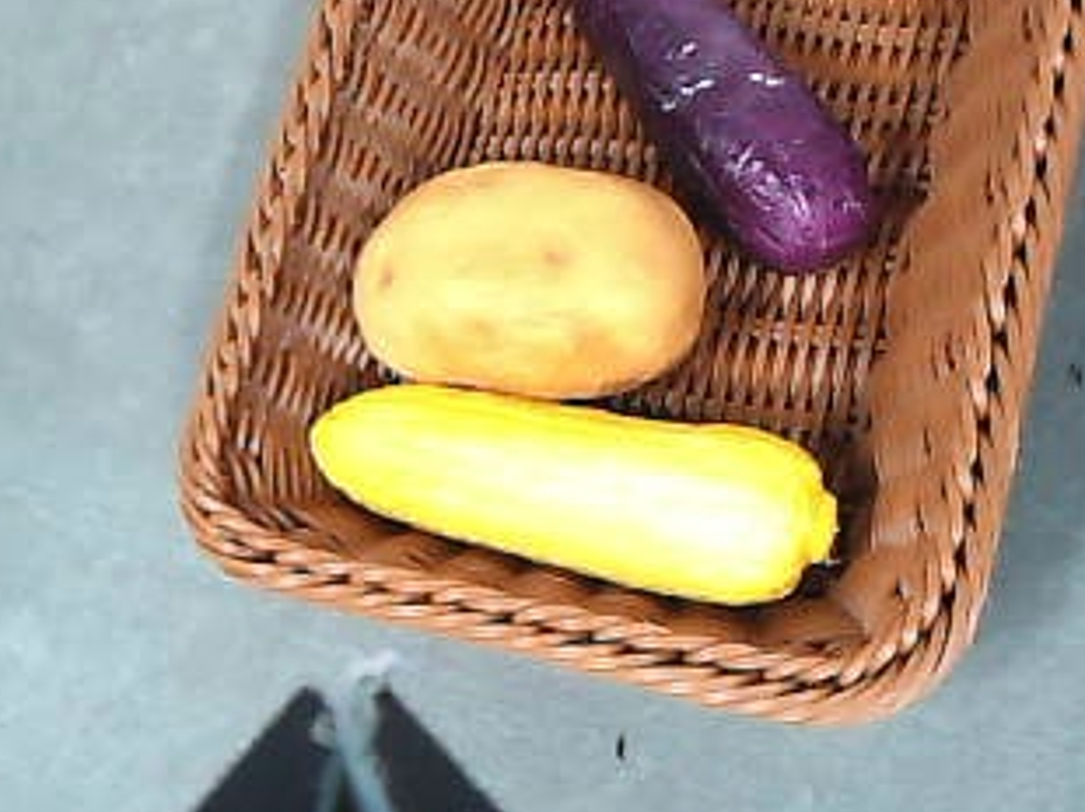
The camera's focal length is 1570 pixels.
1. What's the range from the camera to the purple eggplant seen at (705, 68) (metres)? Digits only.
0.401
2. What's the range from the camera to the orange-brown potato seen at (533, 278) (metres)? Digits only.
0.380
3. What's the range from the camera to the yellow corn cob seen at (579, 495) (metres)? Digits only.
0.377
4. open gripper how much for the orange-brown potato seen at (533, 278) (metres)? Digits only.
0.056
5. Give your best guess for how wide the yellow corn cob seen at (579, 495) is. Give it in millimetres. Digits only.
40
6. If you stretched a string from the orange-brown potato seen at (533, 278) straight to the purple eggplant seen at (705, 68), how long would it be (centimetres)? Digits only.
7.5
